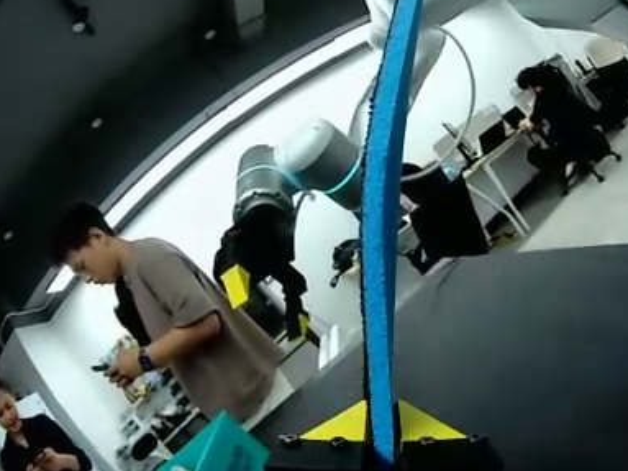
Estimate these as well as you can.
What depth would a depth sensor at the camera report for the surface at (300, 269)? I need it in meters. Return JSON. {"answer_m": 3.12}
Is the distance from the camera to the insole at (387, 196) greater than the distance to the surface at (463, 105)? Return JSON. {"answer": false}
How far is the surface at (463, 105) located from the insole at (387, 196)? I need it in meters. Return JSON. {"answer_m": 3.87}
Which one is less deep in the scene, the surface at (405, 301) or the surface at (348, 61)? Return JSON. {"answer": "surface at (405, 301)"}
